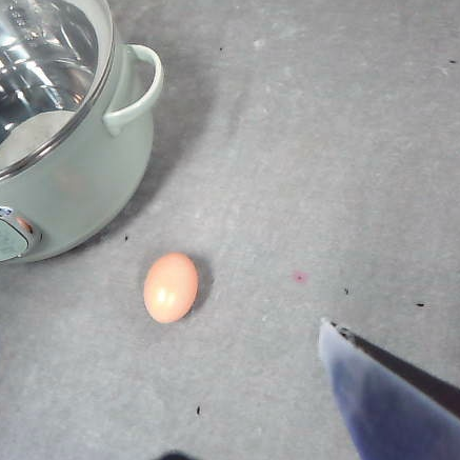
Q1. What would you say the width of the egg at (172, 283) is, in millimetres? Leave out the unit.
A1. 42

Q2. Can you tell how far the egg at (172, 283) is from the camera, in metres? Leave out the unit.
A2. 0.372

